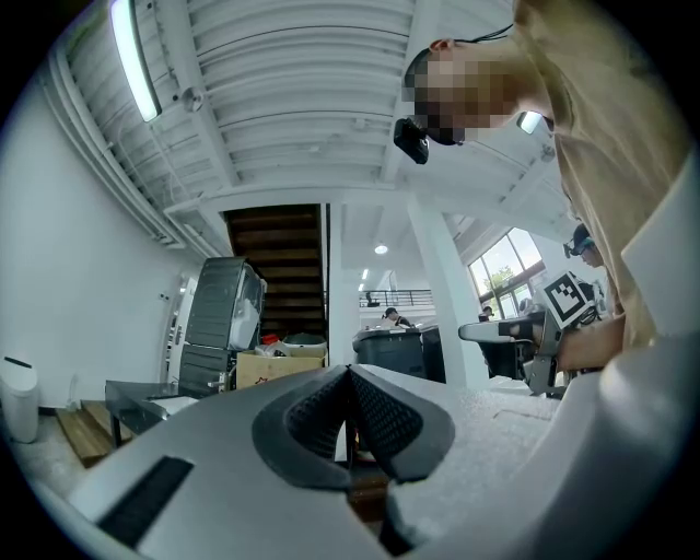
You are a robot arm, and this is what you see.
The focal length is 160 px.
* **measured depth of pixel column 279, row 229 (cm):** 209
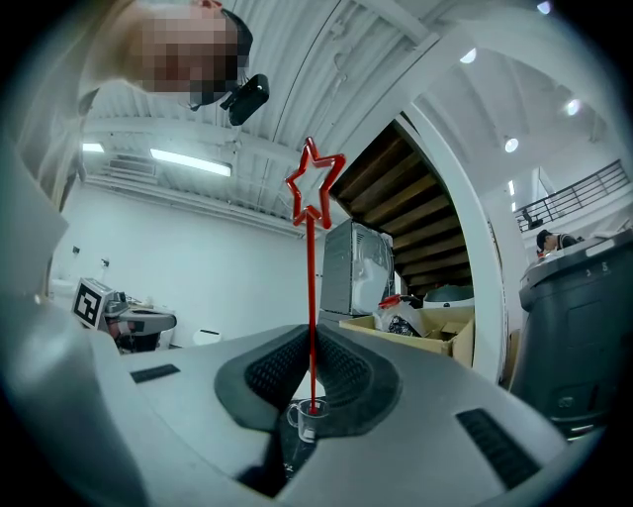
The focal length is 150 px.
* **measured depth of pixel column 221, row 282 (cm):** 236
